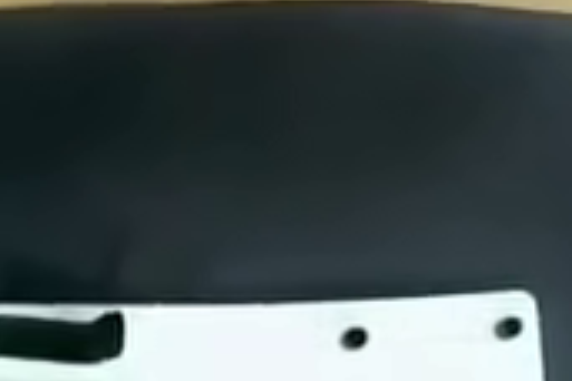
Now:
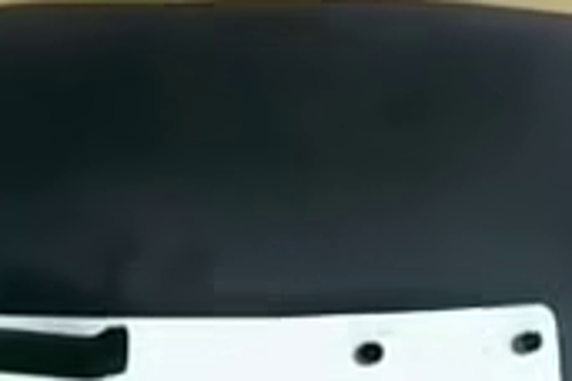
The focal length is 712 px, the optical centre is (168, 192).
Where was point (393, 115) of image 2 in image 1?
[379, 111]
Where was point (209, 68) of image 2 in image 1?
[202, 68]
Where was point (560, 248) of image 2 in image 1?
[549, 242]
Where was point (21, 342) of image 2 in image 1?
[23, 329]
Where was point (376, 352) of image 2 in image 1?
[361, 337]
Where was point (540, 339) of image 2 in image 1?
[521, 324]
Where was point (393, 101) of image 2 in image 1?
[379, 98]
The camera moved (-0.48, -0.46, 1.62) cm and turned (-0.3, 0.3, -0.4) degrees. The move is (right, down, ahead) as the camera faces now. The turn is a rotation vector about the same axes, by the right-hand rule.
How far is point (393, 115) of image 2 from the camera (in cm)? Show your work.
In image 1: (379, 111)
Lens distortion: too large to triangulate
Depth ≈ 36.1 cm
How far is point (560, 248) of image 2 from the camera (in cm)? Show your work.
In image 1: (549, 242)
Lens distortion: too large to triangulate
Depth ≈ 32.6 cm
